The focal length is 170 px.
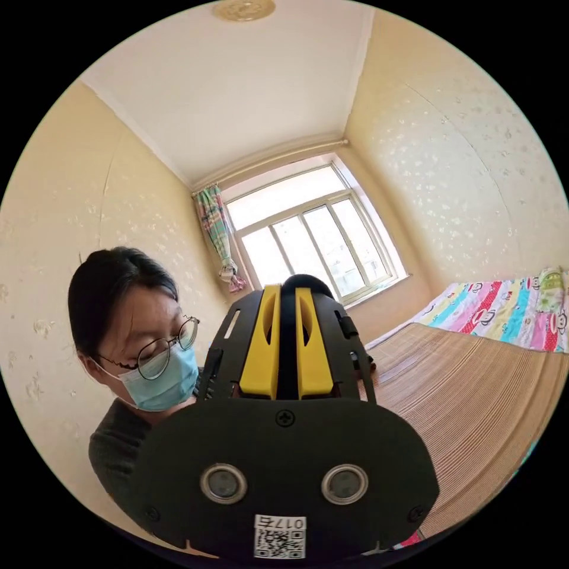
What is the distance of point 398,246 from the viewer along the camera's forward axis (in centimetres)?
157.2

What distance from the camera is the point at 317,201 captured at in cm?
179.5

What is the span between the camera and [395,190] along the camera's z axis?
1.42m

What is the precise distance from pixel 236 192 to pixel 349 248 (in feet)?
4.96

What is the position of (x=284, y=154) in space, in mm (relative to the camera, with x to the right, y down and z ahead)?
(4, -1594, 1564)

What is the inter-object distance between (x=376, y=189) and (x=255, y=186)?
4.866 ft

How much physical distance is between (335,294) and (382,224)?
0.98m

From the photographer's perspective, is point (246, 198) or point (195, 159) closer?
point (195, 159)

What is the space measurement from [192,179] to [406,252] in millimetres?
2621

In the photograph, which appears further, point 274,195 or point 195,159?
point 274,195

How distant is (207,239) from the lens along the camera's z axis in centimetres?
159.7

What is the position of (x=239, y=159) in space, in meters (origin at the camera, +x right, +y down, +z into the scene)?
(-0.520, -1.533, 1.553)

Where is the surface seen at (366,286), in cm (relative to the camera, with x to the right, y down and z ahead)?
(94.7, -4.2, 175.6)

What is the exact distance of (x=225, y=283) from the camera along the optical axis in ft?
5.28

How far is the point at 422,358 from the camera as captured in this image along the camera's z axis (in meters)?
0.70

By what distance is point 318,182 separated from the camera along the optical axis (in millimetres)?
1827

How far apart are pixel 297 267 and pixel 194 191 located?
4.986 ft

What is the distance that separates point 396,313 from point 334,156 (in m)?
2.04

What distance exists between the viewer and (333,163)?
1.77m

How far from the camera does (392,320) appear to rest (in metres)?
1.52
